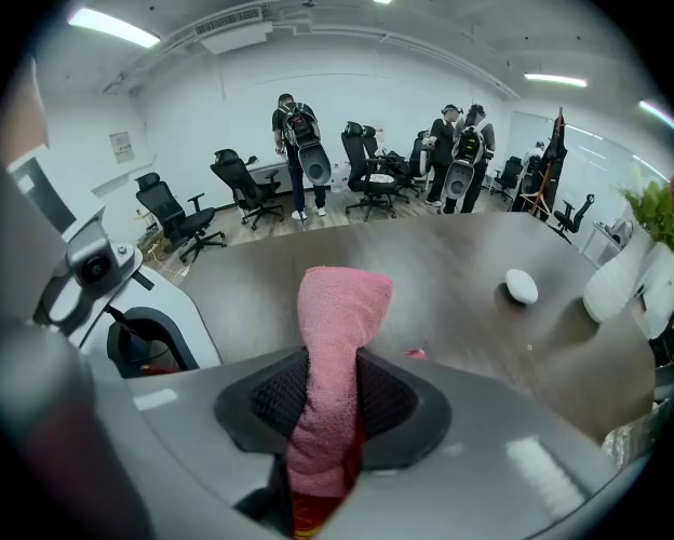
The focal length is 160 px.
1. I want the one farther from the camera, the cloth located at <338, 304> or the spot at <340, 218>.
The spot at <340, 218>.
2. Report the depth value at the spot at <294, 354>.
About 3.6 inches.
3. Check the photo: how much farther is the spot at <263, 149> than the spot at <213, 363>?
About 85.0 inches.
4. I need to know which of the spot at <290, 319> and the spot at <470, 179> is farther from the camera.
The spot at <470, 179>.
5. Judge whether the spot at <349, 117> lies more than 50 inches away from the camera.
Yep.
